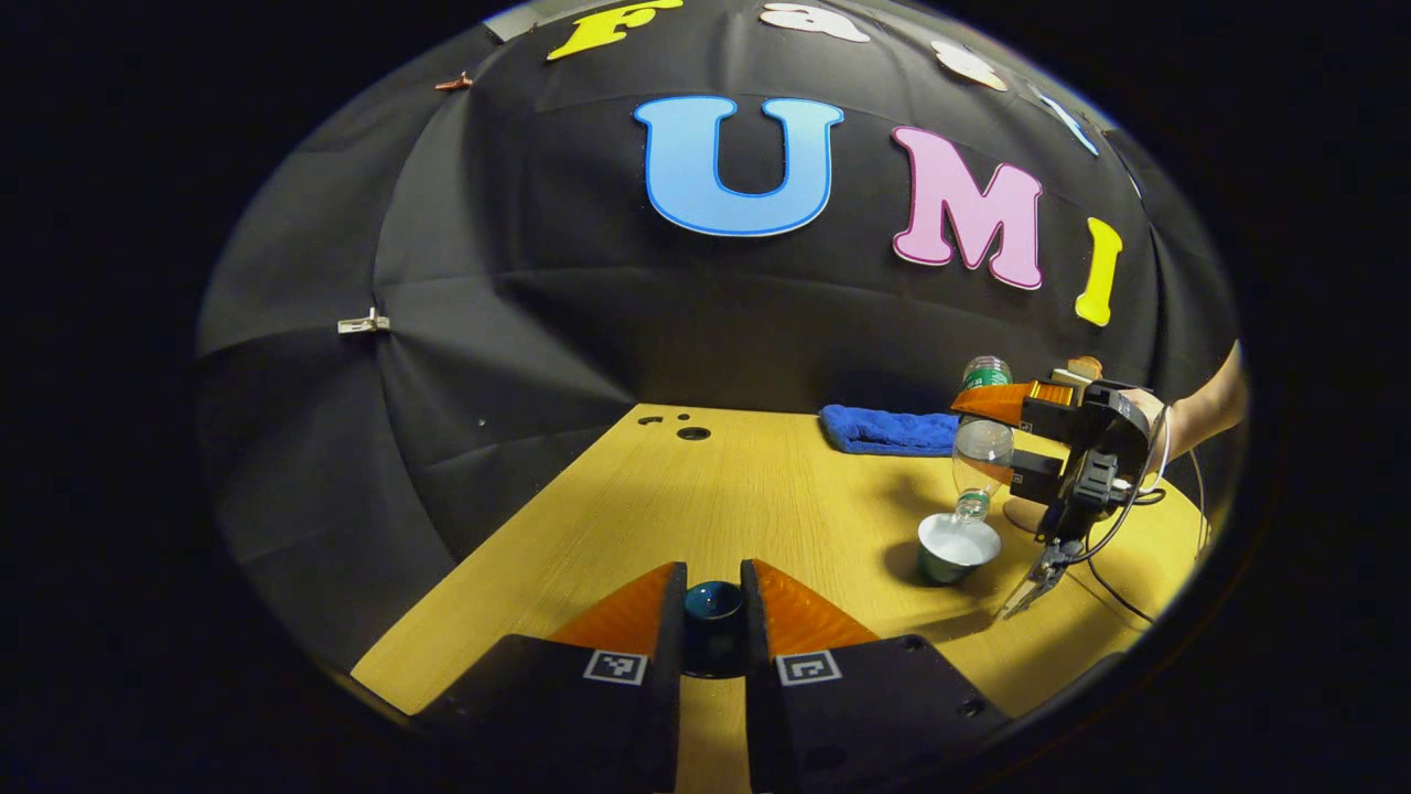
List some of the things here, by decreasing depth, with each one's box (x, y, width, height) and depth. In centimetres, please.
- blue towel: [820, 405, 139, 52]; 55.1 cm
- blue letter U: [634, 96, 209, 140]; 45.8 cm

